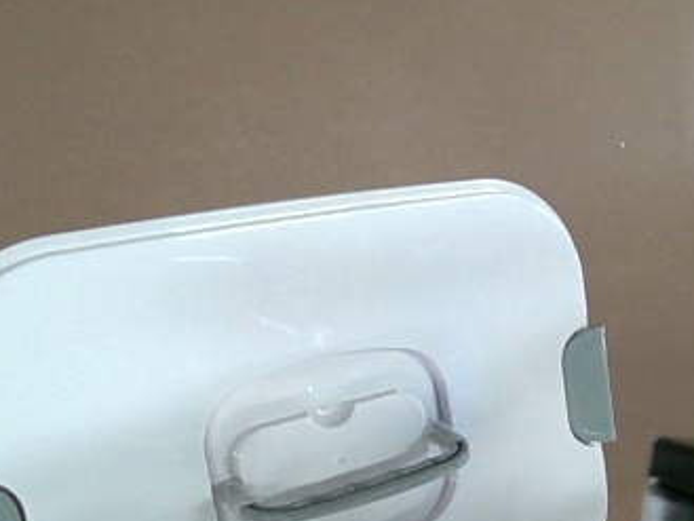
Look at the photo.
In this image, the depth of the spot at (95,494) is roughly 32.8 centimeters.
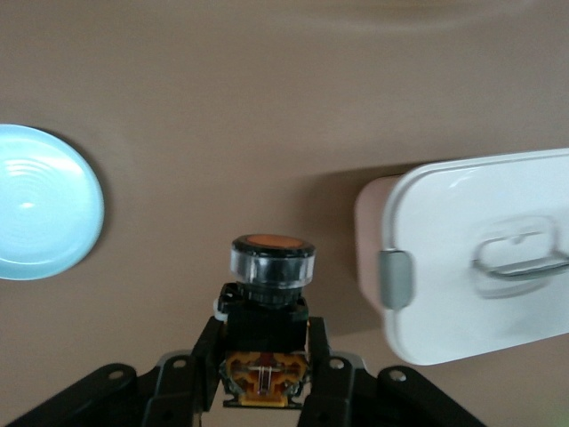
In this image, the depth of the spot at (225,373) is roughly 13.9 centimeters.
